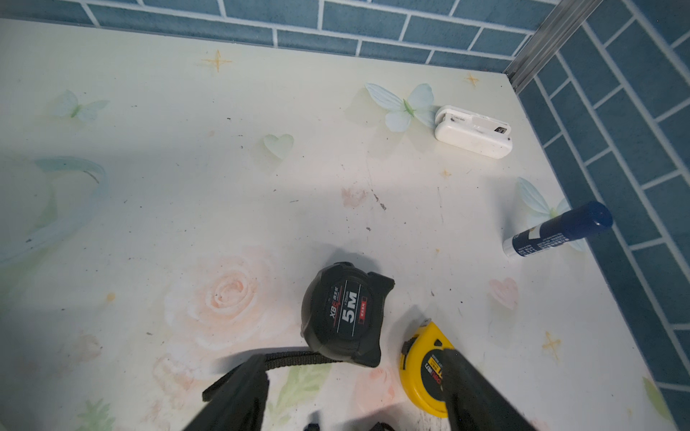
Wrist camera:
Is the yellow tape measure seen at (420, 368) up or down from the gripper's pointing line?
Down.
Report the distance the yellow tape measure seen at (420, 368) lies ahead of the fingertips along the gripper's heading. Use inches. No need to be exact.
3 inches.
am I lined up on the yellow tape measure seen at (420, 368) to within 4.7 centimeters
No.
